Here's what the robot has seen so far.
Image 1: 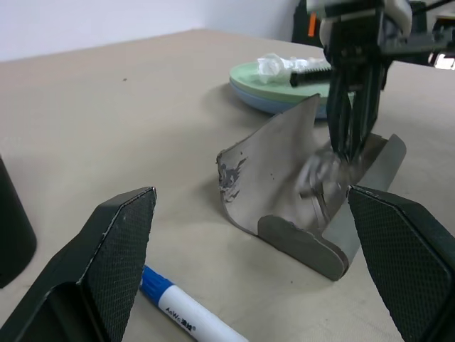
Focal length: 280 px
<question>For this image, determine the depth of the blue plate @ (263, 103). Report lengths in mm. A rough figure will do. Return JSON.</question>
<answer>{"value_mm": 323}</answer>
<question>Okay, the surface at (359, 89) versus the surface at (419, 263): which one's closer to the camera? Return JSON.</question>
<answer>{"value": "surface at (419, 263)"}</answer>
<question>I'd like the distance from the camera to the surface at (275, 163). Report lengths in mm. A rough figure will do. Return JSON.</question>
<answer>{"value_mm": 218}</answer>
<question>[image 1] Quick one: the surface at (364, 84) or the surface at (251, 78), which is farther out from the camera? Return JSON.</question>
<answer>{"value": "surface at (251, 78)"}</answer>
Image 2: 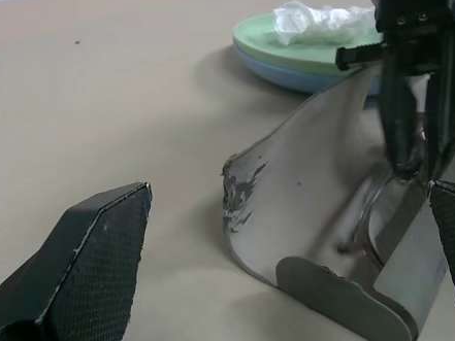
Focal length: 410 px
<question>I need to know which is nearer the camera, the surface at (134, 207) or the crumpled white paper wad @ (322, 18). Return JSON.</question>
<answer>{"value": "surface at (134, 207)"}</answer>
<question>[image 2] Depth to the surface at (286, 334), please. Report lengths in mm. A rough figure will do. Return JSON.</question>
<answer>{"value_mm": 154}</answer>
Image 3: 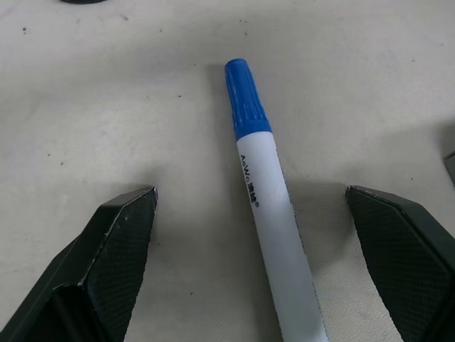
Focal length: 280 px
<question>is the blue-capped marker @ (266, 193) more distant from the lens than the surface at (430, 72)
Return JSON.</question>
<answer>{"value": false}</answer>
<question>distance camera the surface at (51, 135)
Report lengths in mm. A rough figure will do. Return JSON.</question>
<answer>{"value_mm": 111}</answer>
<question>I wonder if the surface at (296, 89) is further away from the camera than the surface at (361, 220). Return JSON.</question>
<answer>{"value": true}</answer>
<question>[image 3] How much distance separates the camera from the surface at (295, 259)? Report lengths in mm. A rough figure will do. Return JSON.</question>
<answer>{"value_mm": 85}</answer>
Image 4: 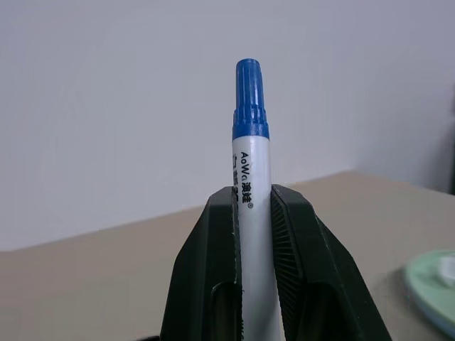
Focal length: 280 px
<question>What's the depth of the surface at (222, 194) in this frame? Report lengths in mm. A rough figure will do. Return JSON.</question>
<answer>{"value_mm": 89}</answer>
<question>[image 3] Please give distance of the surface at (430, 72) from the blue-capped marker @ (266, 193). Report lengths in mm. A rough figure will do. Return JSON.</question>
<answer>{"value_mm": 98}</answer>
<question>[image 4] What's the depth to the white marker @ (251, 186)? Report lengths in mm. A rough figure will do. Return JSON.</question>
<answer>{"value_mm": 93}</answer>
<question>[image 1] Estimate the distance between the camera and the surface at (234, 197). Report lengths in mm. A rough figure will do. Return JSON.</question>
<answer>{"value_mm": 195}</answer>
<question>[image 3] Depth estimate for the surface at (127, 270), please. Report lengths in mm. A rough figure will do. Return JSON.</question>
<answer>{"value_mm": 74}</answer>
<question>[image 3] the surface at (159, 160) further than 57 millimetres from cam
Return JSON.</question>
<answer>{"value": true}</answer>
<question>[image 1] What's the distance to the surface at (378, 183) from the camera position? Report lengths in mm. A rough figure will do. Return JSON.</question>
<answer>{"value_mm": 208}</answer>
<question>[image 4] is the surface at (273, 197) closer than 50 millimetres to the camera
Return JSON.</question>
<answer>{"value": false}</answer>
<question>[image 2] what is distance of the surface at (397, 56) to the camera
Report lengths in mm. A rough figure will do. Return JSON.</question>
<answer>{"value_mm": 193}</answer>
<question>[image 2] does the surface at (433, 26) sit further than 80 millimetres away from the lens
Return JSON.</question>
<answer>{"value": true}</answer>
